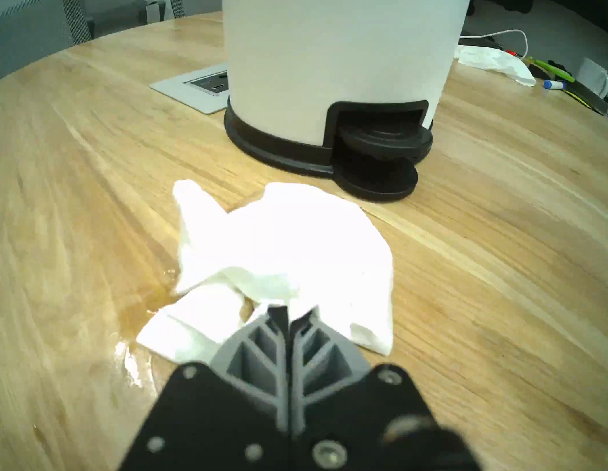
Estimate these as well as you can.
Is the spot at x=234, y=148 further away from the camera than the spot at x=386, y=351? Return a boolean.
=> true
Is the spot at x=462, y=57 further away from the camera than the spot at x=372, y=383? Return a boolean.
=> true
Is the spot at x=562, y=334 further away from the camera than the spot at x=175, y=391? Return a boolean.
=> true
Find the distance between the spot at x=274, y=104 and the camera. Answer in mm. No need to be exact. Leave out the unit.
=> 175
